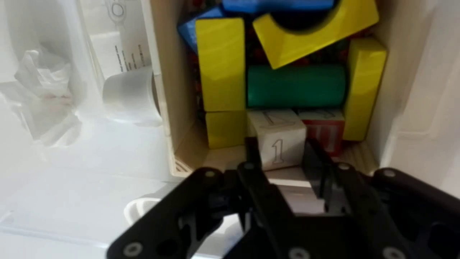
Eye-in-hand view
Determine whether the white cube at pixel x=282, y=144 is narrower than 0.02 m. No
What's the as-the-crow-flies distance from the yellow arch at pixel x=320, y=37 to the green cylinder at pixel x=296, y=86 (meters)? 0.032 m
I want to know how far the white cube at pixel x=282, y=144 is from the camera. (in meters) 0.163 m
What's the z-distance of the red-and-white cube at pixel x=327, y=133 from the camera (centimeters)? 16.9 cm
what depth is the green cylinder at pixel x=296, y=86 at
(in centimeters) 16.7 cm
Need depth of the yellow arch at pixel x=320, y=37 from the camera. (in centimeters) 15.0 cm
